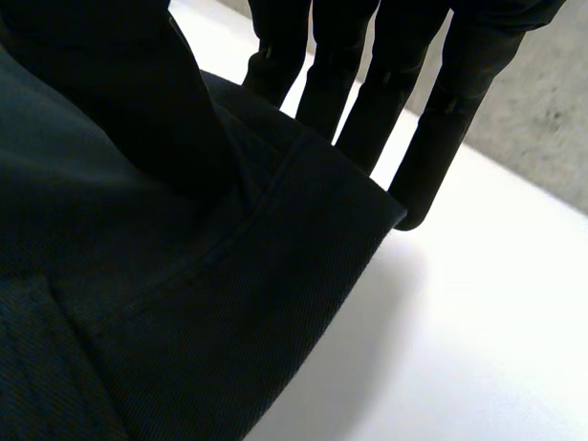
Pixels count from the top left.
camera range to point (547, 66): 0.43 m.
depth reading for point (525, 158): 0.46 m.
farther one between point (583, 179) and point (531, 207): Point (583, 179).
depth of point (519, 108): 0.45 m.
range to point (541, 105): 0.44 m.
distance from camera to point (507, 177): 0.42 m.
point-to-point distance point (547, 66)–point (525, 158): 0.10 m.
